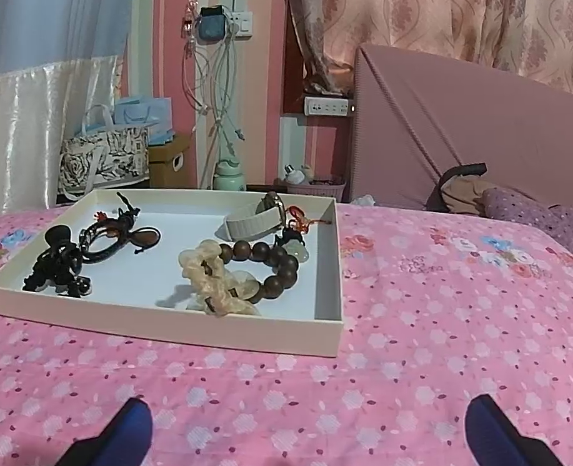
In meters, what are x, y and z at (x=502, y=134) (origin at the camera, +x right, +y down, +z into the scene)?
(0.762, -0.377, 1.201)

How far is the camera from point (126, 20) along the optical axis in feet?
3.597

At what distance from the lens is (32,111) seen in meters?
0.660

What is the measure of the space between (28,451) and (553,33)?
5.907 ft

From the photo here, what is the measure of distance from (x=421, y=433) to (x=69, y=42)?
0.934 metres

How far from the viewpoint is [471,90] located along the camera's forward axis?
1.167 metres

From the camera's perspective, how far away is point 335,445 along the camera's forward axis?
20.5 centimetres

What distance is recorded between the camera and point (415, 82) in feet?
3.787

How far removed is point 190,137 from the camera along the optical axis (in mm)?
1263

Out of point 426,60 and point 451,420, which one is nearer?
point 451,420

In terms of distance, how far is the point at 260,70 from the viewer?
1214 mm

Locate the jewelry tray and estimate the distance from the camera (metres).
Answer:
[180, 321], 0.270 metres

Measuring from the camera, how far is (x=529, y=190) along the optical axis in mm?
1252

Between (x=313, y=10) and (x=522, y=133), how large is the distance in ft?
2.792

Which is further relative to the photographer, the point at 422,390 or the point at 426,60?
the point at 426,60

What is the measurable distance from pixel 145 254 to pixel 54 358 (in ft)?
0.538

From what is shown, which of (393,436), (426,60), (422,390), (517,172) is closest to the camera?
(393,436)

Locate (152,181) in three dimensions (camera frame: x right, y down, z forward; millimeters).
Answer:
(-387, -157, 1064)
